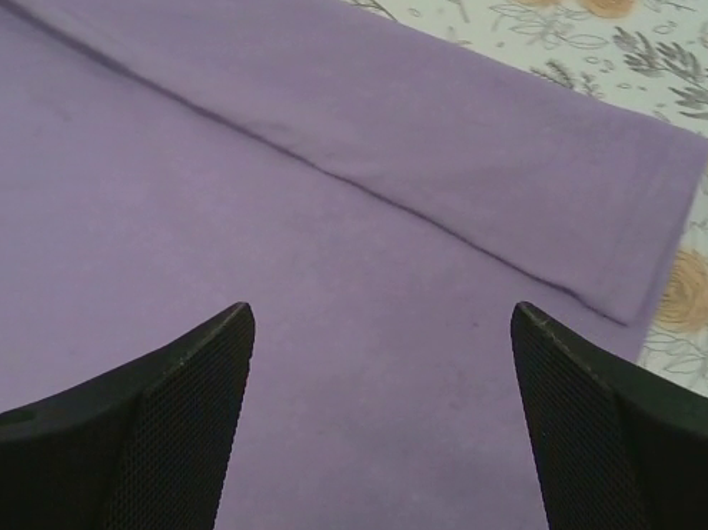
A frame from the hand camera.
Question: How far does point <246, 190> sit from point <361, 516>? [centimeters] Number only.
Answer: 15.9

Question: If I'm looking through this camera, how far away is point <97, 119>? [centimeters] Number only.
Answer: 29.8

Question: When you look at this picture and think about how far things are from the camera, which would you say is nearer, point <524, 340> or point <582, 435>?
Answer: point <582, 435>

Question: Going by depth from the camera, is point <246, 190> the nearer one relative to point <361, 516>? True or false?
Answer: False.

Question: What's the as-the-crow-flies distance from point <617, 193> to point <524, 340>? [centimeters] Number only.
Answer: 15.8

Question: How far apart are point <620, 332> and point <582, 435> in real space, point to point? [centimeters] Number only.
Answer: 17.0

